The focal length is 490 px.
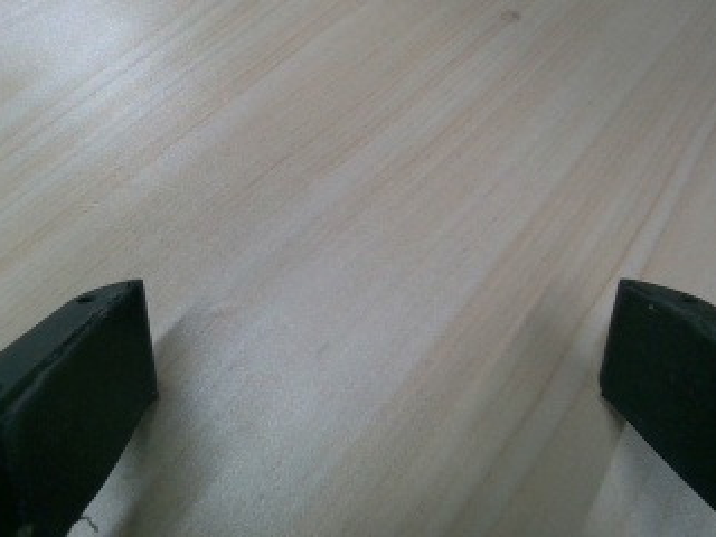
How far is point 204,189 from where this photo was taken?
4.86 inches

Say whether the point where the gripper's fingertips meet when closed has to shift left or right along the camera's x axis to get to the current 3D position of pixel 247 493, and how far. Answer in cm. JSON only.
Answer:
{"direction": "left", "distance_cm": 2.4}

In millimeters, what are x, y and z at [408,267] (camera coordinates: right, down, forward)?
(12, 0, 116)

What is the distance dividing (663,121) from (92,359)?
0.153 meters

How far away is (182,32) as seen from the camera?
0.487ft

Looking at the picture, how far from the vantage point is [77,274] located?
11.1 cm

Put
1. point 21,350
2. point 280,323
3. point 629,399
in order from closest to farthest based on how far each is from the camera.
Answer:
point 21,350 < point 629,399 < point 280,323

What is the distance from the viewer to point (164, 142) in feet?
0.424

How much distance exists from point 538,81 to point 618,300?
83 millimetres

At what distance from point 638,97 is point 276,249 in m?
0.114

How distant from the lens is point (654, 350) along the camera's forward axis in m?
0.082

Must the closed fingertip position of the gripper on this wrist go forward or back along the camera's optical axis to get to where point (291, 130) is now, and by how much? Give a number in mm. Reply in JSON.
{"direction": "forward", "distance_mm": 19}

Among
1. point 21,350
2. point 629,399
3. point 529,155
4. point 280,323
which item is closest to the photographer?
point 21,350

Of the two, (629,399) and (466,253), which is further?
(466,253)

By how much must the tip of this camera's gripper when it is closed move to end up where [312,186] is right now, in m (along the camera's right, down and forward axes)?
(-0.015, -0.029, 0.012)

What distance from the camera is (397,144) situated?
133 millimetres

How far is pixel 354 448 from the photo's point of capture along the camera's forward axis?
9.8 centimetres

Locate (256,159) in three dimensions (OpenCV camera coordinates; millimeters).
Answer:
(-27, -29, 128)

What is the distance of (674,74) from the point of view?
0.489 feet

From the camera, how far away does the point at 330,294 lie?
11.3cm

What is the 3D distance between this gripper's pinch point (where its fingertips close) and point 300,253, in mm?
20

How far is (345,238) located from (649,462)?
79 mm

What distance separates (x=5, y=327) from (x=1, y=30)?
10.3 centimetres

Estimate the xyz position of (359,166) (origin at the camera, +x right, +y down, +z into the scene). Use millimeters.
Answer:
(0, -27, 129)

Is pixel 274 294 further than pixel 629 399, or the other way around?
pixel 274 294

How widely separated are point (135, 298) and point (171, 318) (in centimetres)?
3.2

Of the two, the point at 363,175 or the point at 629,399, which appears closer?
the point at 629,399
